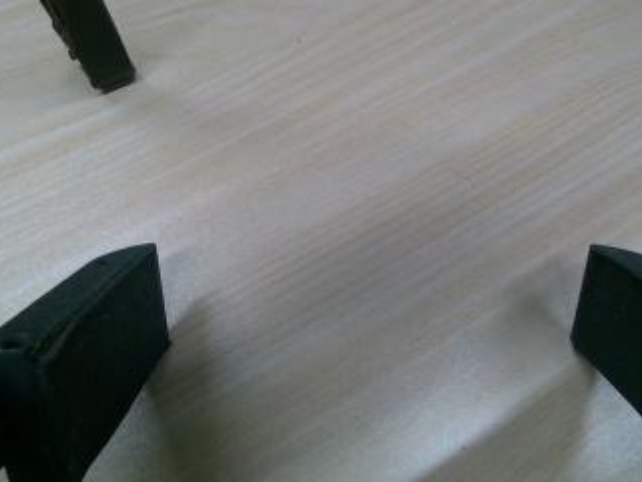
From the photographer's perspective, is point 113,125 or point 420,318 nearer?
point 420,318

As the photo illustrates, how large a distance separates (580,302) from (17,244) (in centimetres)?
13.6

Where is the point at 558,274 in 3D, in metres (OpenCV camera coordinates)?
(0.059, 0.008, 0.106)

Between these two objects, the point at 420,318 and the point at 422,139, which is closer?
the point at 420,318

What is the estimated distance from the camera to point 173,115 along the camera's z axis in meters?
0.130

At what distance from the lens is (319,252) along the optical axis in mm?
110

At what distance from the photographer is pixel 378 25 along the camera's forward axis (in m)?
0.145

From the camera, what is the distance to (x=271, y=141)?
125 millimetres

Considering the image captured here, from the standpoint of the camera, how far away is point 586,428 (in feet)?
0.297

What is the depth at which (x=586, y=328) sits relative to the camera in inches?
3.64

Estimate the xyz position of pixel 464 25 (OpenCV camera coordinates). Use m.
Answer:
(0.048, -0.073, 0.145)

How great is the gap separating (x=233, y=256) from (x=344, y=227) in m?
0.029

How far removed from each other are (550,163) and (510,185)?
0.015 meters

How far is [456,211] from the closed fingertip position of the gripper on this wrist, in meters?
0.028

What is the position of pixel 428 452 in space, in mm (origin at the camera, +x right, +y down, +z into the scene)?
(22, 44, 89)

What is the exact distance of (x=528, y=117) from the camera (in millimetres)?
127

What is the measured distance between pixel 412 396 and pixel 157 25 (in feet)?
0.462

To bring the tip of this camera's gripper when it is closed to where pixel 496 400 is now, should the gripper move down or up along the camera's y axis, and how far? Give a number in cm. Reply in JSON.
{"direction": "down", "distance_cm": 2.7}

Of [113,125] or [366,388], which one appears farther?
[113,125]

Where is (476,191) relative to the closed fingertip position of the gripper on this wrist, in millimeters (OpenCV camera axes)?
(30, -21, 3)

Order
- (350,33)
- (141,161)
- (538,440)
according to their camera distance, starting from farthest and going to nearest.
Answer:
1. (350,33)
2. (141,161)
3. (538,440)

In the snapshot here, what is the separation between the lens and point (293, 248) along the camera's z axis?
0.111 meters

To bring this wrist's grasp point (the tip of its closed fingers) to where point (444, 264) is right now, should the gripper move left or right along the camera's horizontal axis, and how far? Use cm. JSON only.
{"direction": "right", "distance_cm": 1.8}

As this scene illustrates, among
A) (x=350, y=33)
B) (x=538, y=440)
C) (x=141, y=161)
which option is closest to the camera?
(x=538, y=440)

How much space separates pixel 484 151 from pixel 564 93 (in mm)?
36

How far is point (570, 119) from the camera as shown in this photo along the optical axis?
0.126 metres
